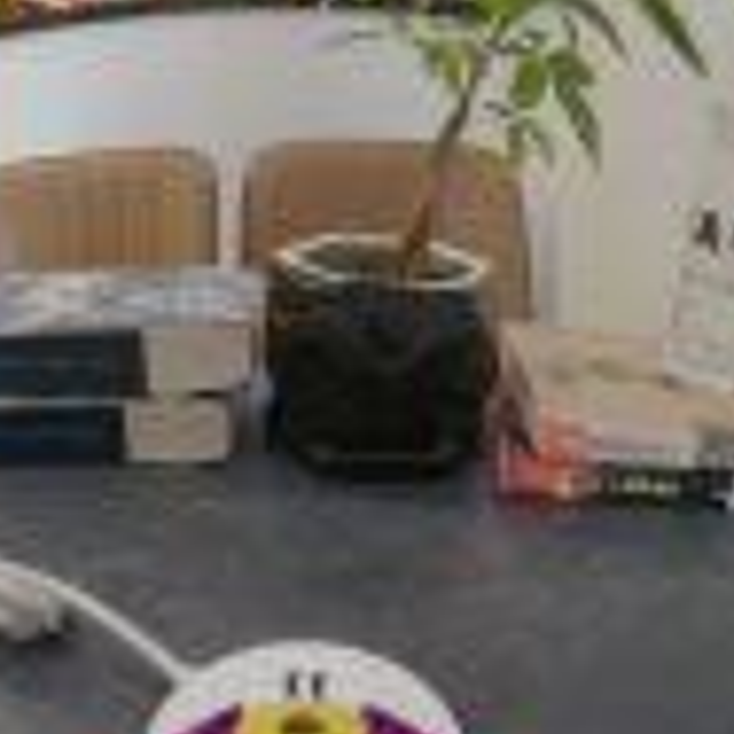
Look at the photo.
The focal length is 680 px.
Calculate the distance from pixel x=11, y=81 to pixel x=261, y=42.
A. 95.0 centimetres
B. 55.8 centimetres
B
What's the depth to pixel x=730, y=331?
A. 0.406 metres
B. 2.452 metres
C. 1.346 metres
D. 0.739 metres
A
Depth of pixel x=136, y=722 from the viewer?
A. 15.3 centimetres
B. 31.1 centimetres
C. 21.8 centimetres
C
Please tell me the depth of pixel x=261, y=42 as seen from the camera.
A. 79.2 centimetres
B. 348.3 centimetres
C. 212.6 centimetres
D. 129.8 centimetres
D
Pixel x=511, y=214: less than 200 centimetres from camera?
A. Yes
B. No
A
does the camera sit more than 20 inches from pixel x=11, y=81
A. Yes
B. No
A
